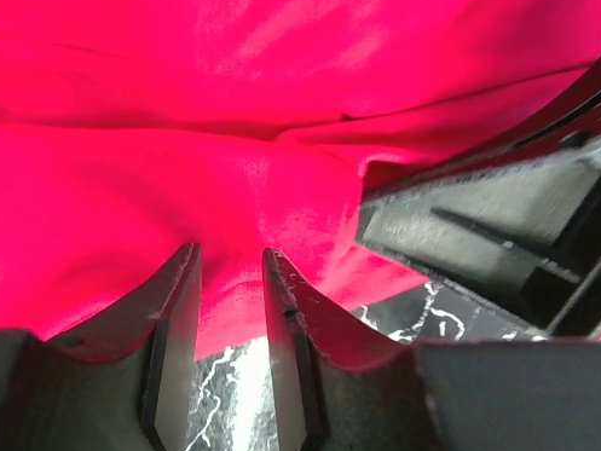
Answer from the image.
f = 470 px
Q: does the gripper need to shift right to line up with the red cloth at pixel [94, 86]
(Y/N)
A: N
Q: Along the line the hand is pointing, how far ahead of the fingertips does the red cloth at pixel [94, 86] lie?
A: Along the gripper's pointing direction, the red cloth at pixel [94, 86] lies ahead of the fingertips by 3.0 centimetres.
